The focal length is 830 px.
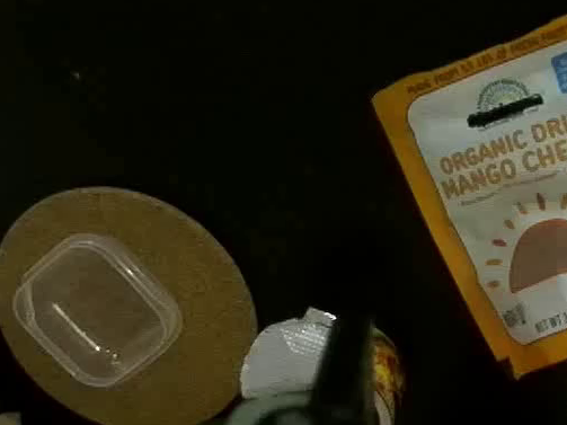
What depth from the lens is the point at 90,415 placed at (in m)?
0.62

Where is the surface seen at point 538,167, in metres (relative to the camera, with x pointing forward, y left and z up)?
(0.450, -0.142, 0.026)

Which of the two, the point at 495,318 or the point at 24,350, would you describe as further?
the point at 24,350

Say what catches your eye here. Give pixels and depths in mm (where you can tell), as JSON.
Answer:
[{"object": "orange pouch", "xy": [542, 188], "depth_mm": 451}, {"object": "can", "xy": [389, 379]}]

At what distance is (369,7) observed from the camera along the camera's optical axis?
1.525 ft

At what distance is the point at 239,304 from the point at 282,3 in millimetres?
193

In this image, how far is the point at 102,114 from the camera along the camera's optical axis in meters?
0.54

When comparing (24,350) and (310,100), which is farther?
(24,350)

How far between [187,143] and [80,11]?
0.10 m

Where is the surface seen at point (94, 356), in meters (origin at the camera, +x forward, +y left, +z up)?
(0.569, 0.121, -0.095)

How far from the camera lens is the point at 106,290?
1.826 feet

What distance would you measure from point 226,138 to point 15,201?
155 mm

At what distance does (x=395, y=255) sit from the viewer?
0.51m

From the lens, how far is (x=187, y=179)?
537mm

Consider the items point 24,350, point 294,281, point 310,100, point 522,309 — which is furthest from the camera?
point 24,350

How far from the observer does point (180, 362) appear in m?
0.58

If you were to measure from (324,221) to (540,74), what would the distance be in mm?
161

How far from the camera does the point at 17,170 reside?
57.1 cm
